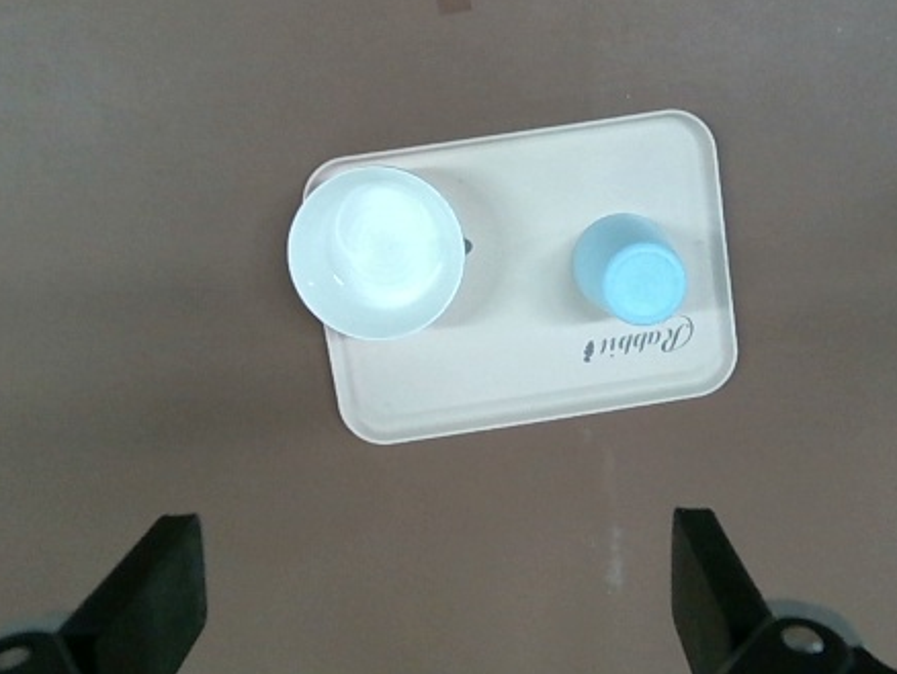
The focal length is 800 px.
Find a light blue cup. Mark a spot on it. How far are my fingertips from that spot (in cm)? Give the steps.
Where the fingertips would meet: pixel (442, 526), depth ≈ 16.4 cm
Light blue cup: pixel (629, 269), depth ≈ 51.4 cm
Forward = object depth - fingertip depth = 51.4 - 16.4 = 35.0 cm
Right of the fingertips ≈ 9.9 cm
Down from the fingertips ≈ -3.4 cm
Straight-line distance = sqrt(forward^2 + right^2 + down^2) = sqrt(35.0^2 + 9.9^2 + (-3.4)^2) = 36.5 cm
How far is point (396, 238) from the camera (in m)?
0.574
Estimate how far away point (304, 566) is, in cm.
62.0
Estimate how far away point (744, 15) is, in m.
0.581
